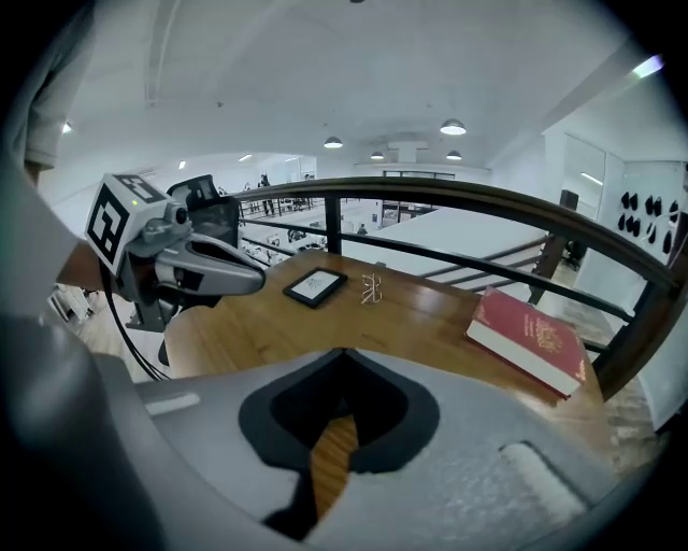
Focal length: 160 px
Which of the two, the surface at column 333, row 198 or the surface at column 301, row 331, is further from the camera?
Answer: The surface at column 333, row 198
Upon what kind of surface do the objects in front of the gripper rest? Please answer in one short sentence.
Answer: The objects rest on a brown wooden tabletop.
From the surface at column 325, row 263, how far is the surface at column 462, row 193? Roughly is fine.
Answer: Around 0.48 meters
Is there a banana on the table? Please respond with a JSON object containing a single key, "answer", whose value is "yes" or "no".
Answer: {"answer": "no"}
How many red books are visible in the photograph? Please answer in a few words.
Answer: One red book.
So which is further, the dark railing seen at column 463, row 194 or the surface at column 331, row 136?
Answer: The surface at column 331, row 136
